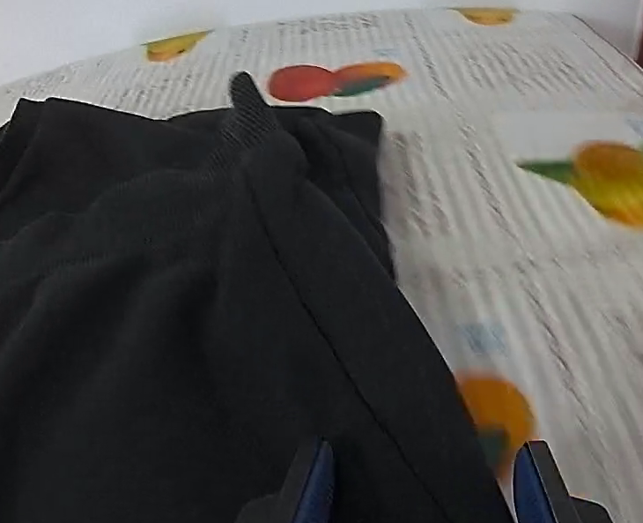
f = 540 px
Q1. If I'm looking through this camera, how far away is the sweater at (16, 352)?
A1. Approximately 17.0 centimeters.

